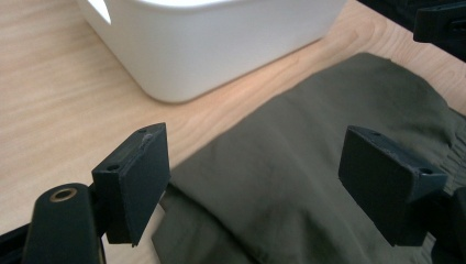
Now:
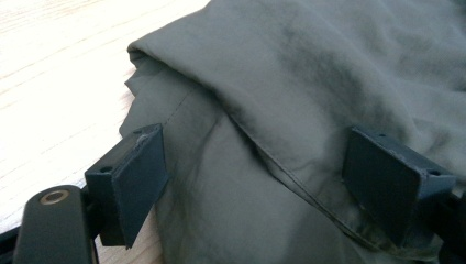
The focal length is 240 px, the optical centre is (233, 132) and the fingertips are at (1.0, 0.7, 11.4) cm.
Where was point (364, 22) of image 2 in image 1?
[320, 142]
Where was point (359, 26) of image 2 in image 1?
[317, 145]
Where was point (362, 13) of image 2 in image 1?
[318, 137]
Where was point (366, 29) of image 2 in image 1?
[321, 146]
